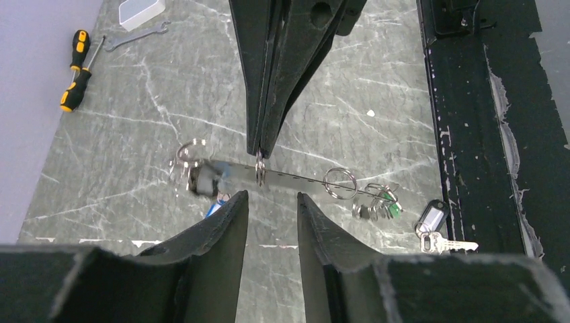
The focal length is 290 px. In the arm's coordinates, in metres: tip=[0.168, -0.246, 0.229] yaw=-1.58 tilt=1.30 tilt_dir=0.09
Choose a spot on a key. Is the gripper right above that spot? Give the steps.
Key: at (442, 245)
Where the gripper would land: (342, 246)
Offset right in the picture ≈ 0.105 m
Offset up in the picture ≈ -0.003 m
Picture right, in the arm's axes = (cos(yaw), sin(yaw)) = (cos(-1.58), sin(-1.58)) = (-0.009, -1.000)
Picture up, in the arm's axes = (-sin(yaw), cos(yaw)) = (1.000, -0.009)
Move = offset right * picture right + offset up * picture up = 0.105 * (-0.009, -1.000) + (-0.003) * (1.000, -0.009) = (-0.004, -0.105) m
Target = tip + move = (0.168, -0.246) + (-0.004, -0.105) = (0.164, -0.351) m
Distance to move = sqrt((-0.004)^2 + (-0.105)^2) = 0.105 m
Lined up (within 0.02 m)? 0.105 >= 0.02, so no
